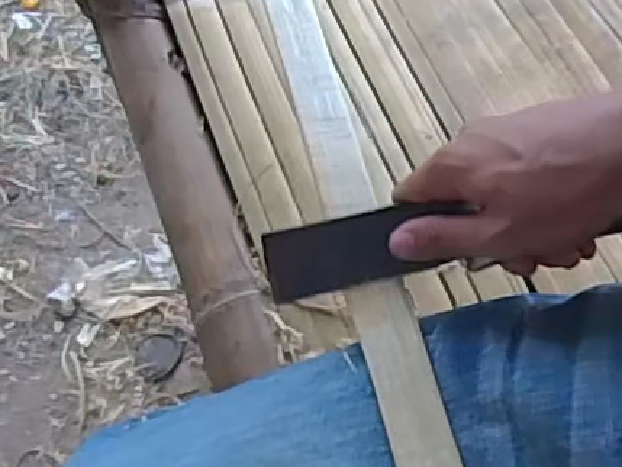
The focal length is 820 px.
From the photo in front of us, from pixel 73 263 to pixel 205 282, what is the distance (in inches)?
32.54

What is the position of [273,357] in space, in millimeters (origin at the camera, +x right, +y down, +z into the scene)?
(-21, 72, 493)

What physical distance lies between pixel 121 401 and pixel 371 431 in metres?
0.868

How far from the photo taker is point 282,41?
48.3 cm

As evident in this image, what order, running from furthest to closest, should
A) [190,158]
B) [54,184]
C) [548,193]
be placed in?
1. [54,184]
2. [190,158]
3. [548,193]

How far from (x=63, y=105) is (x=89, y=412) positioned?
53.6cm

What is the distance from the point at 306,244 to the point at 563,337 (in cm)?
12.7

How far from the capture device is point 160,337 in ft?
3.973

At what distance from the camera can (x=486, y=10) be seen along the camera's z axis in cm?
60.5

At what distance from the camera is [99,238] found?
131.1cm

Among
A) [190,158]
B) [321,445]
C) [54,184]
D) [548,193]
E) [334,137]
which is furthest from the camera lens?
[54,184]

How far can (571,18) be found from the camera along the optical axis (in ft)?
1.931

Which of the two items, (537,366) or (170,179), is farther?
(170,179)

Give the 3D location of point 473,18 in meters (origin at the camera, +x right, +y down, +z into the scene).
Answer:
(0.122, -0.162, 0.602)

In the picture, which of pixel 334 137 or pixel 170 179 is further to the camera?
pixel 170 179

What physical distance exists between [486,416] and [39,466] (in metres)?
0.949

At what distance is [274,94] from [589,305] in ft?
0.951

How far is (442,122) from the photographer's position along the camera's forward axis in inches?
21.83

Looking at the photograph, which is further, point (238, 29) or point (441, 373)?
point (238, 29)

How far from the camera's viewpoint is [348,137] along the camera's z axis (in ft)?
1.413

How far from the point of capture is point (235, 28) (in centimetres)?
61.4

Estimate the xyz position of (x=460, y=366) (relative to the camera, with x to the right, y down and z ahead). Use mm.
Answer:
(67, 59, 366)

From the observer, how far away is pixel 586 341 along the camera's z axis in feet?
1.146
